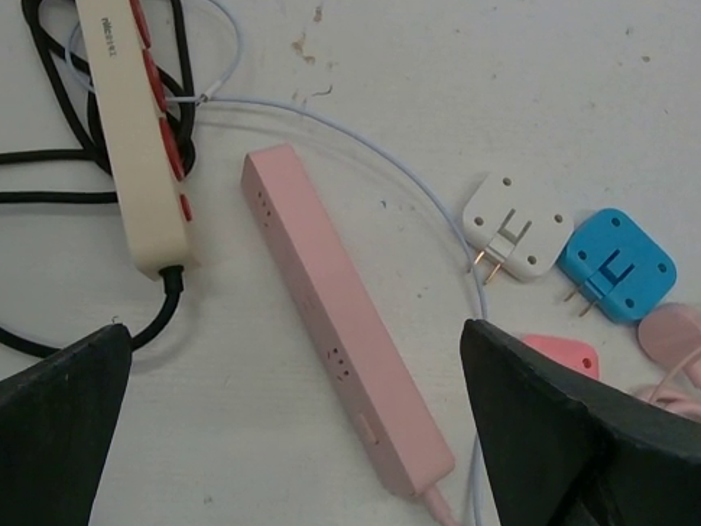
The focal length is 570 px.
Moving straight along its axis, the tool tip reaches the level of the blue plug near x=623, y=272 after 136 mm.
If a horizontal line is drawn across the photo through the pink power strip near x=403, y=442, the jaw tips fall above it.
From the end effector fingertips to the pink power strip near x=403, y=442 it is 152 mm.
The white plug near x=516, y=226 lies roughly 240 mm from the fingertips.
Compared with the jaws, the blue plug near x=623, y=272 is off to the right.
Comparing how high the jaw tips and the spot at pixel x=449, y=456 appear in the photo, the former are higher.
